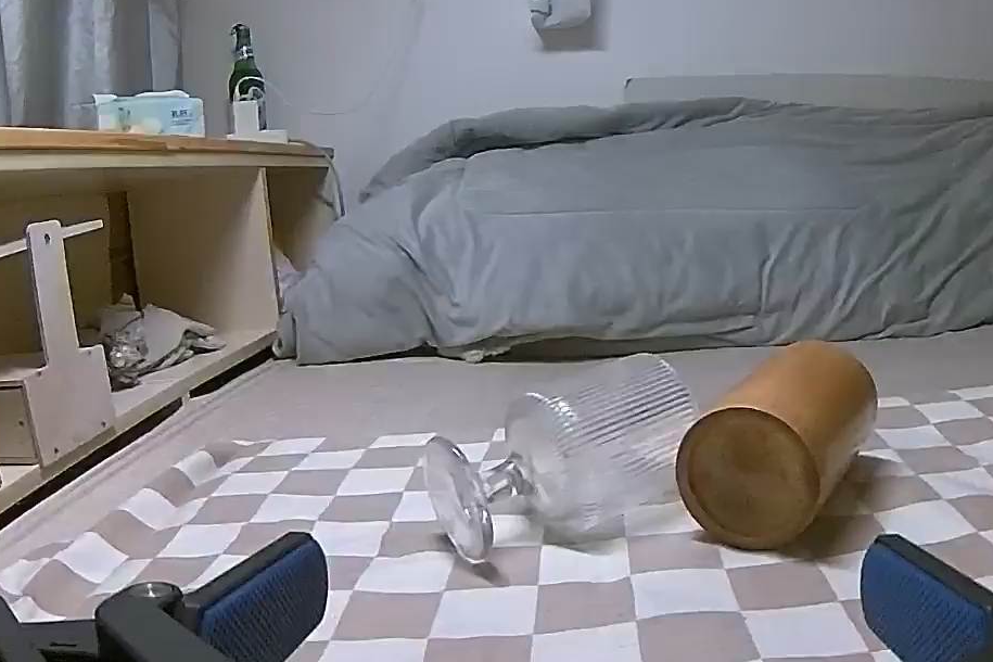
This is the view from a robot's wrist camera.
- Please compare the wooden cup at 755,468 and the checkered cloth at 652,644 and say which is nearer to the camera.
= checkered cloth
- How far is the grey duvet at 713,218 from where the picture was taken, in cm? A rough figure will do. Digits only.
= 113
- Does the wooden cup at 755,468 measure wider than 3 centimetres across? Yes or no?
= yes
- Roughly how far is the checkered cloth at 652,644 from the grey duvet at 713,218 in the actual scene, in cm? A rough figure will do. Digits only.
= 91
